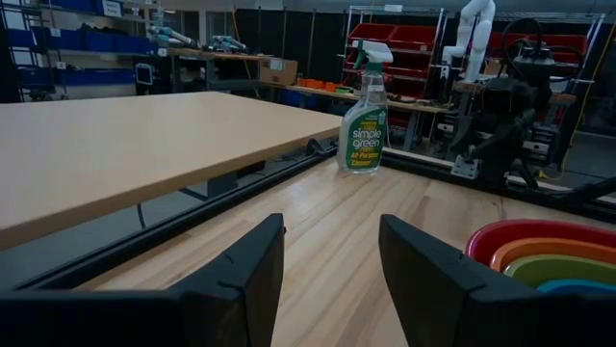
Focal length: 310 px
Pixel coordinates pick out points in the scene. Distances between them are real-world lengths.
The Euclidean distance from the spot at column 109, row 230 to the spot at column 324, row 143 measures 59.9 centimeters.
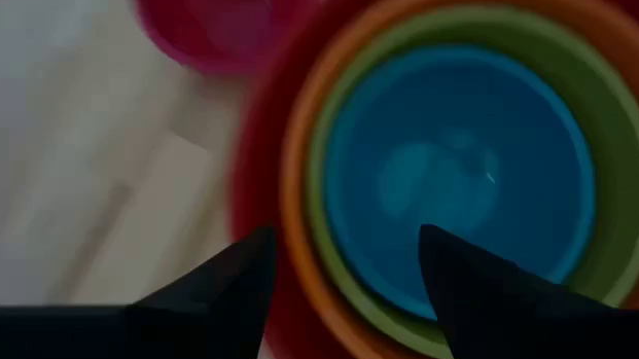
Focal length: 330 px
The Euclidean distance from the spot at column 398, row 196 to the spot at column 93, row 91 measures 23.6 centimeters.
